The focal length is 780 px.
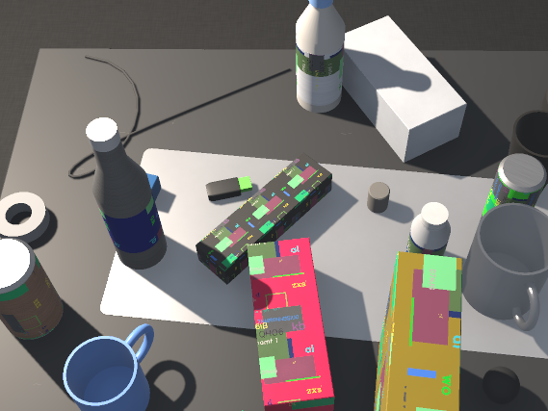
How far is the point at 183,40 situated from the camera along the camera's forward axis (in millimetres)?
2056

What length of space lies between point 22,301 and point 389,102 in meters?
0.497

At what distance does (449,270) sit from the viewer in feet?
2.279

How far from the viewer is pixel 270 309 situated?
84.2 cm

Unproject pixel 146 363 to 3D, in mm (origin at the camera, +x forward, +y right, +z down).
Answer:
(886, -142, 176)

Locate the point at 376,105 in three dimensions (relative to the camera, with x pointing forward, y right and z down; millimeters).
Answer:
(1027, 135, -132)

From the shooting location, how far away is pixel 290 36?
6.743 feet

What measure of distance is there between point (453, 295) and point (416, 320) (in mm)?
41

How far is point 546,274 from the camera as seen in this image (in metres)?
0.825

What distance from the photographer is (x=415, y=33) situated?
2049 mm

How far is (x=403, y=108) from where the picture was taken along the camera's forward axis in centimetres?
98.7

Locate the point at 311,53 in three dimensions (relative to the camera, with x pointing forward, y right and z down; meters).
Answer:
(0.984, 0.047, -0.192)

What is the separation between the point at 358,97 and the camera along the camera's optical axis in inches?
42.08

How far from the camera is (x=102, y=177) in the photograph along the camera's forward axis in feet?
2.680
